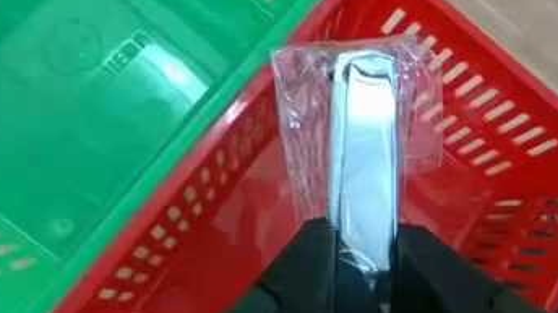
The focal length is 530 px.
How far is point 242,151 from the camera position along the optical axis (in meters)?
0.175

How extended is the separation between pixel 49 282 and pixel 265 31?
12.3cm

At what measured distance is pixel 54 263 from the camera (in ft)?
0.596

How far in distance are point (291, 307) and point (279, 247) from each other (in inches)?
5.07

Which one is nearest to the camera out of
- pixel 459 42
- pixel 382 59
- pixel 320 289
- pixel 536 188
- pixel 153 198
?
pixel 320 289

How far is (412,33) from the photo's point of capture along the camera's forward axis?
17.5 centimetres

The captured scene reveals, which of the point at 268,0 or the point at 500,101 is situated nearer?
the point at 500,101

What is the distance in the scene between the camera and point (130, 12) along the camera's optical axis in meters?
0.204

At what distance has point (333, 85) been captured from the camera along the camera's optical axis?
11.0 centimetres

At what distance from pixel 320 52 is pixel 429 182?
11.5cm

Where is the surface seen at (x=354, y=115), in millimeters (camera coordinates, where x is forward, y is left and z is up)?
(104, -15, 8)

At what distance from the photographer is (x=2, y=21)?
0.641 feet

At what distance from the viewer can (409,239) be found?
94mm

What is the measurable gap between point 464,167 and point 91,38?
0.154m

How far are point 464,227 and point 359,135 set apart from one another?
12.8cm

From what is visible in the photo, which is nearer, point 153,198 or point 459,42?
point 153,198

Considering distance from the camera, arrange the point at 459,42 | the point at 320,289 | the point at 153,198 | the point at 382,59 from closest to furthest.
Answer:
the point at 320,289 < the point at 382,59 < the point at 153,198 < the point at 459,42

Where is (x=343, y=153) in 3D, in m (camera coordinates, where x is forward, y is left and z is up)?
(0.102, -0.013, 0.001)

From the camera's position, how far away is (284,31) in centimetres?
15.5

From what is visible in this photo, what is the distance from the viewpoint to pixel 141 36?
0.203 metres

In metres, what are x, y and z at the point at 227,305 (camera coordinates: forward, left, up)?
(0.190, 0.018, -0.053)

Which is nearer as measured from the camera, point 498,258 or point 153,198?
point 153,198

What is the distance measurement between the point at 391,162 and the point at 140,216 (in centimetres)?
6.9
